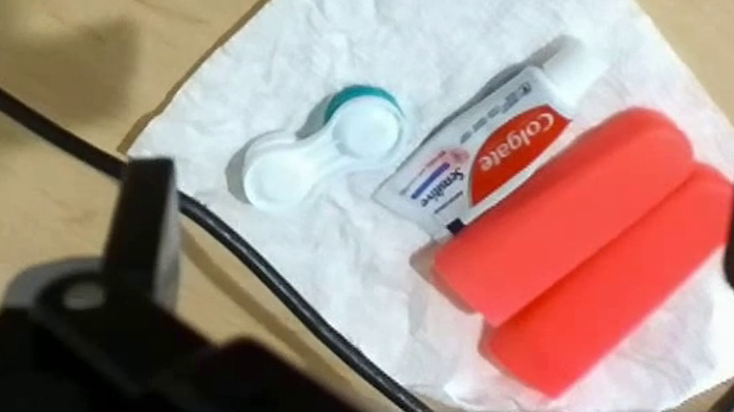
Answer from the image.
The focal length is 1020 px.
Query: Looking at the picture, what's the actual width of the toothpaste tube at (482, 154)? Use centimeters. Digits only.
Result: 3.5
